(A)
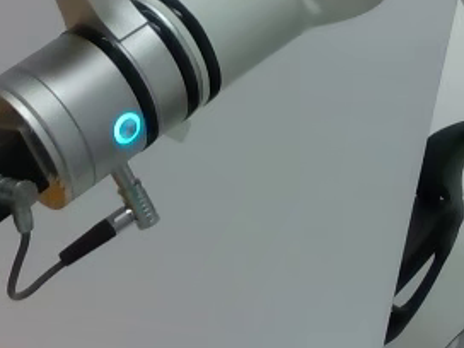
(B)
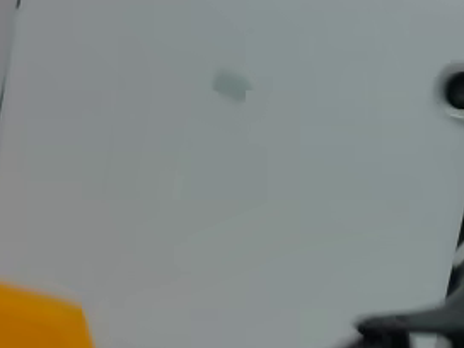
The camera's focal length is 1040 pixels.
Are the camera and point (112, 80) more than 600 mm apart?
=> yes
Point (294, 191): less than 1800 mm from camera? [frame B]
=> yes
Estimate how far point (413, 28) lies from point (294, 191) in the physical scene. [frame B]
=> 160 mm
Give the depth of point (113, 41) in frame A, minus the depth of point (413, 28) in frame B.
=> -379 mm
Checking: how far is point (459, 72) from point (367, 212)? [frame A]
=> 1815 mm
